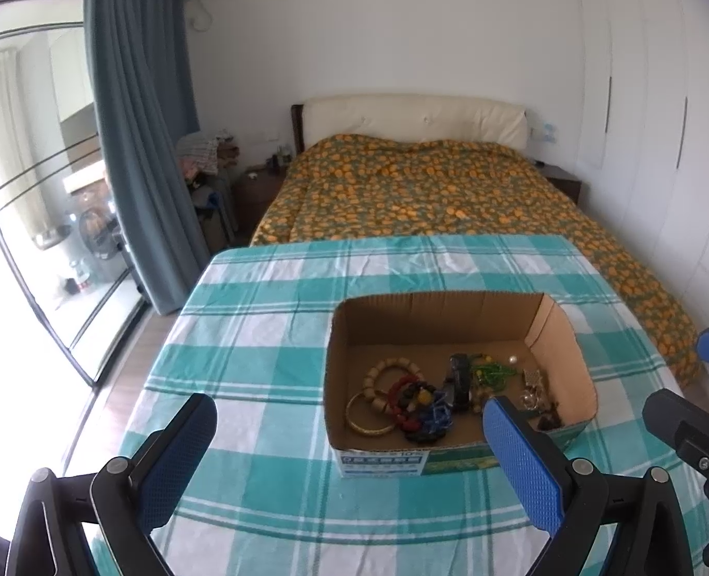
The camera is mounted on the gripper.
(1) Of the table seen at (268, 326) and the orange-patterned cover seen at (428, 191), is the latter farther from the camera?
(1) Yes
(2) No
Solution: (1) Yes
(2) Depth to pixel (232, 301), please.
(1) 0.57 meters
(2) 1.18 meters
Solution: (1) 0.57 meters
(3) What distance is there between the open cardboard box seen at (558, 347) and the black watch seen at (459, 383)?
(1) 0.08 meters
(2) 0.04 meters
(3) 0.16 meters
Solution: (3) 0.16 meters
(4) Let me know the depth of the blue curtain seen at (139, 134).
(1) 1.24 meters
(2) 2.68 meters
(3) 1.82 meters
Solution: (1) 1.24 meters
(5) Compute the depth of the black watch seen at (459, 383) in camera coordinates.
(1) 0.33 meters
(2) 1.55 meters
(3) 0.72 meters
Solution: (1) 0.33 meters
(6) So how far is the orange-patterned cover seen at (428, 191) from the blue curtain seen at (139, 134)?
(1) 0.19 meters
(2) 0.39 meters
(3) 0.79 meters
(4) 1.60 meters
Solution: (4) 1.60 meters
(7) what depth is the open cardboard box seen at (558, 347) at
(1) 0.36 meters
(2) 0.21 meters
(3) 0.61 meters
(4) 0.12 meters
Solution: (1) 0.36 meters
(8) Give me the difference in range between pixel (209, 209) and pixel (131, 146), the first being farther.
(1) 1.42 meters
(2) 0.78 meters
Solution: (2) 0.78 meters
